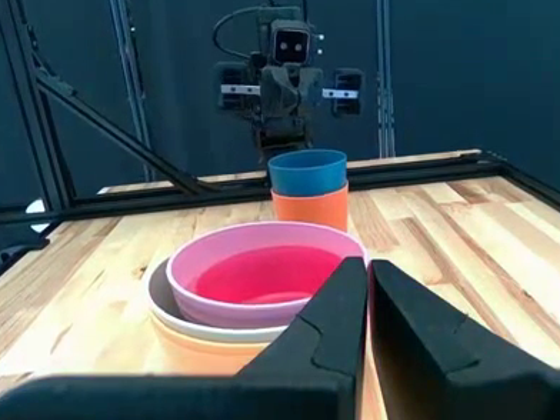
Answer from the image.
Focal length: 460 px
1. I'm trying to tell which is farther from the camera, point (109, 46) or point (446, 265).
Point (109, 46) is farther.
2. Need the farther of point (76, 253) and point (90, 25) from the camera.
Point (90, 25) sits farther back.
3. the camera and point (259, 117) more than 30 cm apart? Return a boolean.
true
